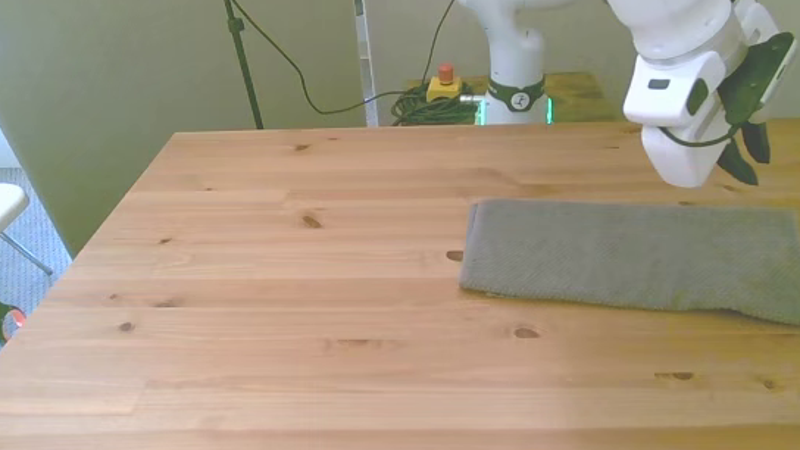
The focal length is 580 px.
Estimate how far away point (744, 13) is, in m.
0.560
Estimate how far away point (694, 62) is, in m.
0.507
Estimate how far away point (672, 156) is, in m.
0.536
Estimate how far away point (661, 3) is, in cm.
47.4
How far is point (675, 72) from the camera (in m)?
0.518
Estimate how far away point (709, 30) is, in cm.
49.2
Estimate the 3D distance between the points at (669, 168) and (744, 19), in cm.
16.1
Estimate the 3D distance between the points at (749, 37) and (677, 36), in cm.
12.7
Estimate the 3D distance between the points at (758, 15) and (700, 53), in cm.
12.0
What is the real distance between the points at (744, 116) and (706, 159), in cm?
8.5
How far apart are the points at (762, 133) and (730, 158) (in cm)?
4.8
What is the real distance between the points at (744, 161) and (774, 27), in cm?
13.8
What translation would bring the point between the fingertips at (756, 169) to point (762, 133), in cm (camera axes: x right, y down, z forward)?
-0.8, -3.9, -2.6
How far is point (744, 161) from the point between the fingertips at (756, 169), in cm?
5.1
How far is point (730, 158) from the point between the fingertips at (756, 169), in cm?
6.0
